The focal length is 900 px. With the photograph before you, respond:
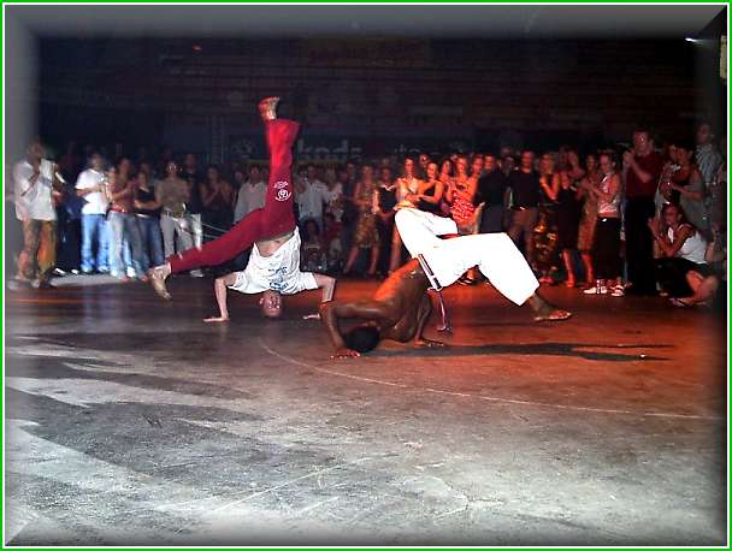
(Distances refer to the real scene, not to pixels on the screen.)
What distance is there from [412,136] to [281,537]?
625 inches

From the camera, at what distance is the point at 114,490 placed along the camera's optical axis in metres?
3.59

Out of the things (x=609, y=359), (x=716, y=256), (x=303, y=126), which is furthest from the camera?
(x=303, y=126)

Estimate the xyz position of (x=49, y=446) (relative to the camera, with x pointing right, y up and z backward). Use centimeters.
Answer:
(-148, -81, -422)

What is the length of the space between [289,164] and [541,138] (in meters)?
11.7

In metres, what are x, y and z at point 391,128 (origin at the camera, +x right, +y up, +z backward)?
(0.53, 3.01, -18.39)

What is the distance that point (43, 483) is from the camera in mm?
3691

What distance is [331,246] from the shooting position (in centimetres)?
1398

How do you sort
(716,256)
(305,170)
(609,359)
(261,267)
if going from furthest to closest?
(305,170) > (716,256) > (261,267) > (609,359)

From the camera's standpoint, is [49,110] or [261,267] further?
[49,110]

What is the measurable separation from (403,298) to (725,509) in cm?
336

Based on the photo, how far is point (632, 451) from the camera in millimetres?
4148

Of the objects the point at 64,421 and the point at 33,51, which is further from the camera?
the point at 33,51

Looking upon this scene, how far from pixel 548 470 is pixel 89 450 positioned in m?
2.08

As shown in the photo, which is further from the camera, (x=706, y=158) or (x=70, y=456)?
(x=706, y=158)

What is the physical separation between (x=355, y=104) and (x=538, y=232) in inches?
289

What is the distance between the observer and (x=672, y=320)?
27.7 ft

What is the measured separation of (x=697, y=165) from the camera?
394 inches

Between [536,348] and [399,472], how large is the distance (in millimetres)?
3315

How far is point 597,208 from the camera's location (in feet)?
36.6

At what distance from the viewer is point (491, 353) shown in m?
6.70

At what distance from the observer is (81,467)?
3.90 m

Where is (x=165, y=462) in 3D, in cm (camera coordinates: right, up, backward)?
(-88, -83, -397)
